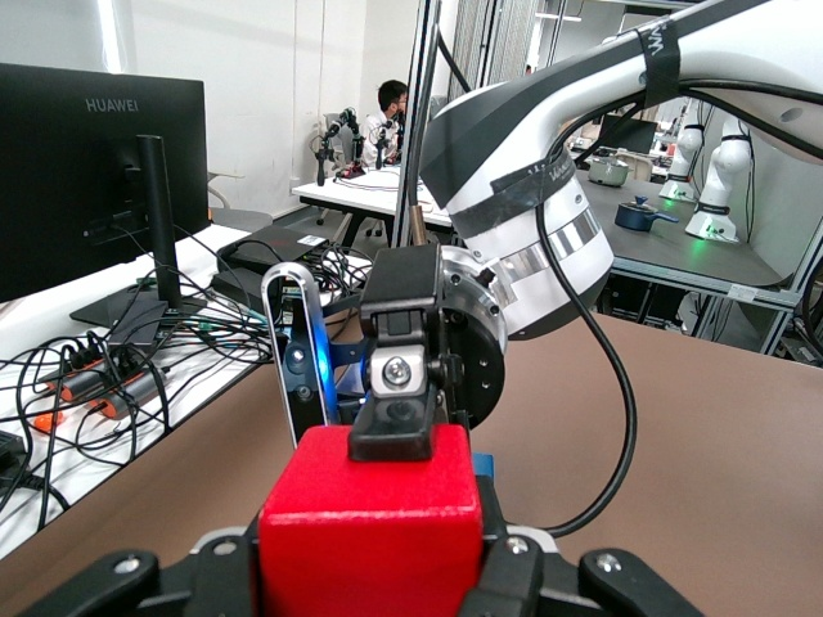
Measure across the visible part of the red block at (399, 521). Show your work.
Real span ~ 4.8 cm
Opposite edges: (260, 521), (481, 521)
Apparent span = 481 - 260 = 221 px
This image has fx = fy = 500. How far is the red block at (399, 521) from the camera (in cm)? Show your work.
Distance = focal length * real span / apparent span = 500 * 4.8 / 221 = 10.9 cm
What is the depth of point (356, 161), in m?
2.666
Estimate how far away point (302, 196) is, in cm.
225.9
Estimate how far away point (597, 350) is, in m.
1.089
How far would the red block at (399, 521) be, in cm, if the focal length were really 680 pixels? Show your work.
Distance = focal length * real span / apparent span = 680 * 4.8 / 221 = 14.8 cm
